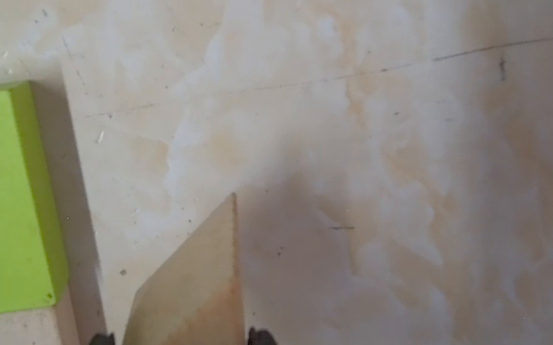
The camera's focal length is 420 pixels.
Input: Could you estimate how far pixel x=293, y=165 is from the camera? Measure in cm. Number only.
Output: 13.5
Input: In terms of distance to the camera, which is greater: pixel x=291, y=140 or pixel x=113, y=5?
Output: pixel x=291, y=140
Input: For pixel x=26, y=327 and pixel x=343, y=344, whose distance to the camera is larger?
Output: pixel x=343, y=344
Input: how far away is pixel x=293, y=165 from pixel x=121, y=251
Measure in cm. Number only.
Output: 6.1
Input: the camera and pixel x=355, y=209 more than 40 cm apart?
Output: no
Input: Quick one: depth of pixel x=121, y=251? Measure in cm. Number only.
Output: 13.1
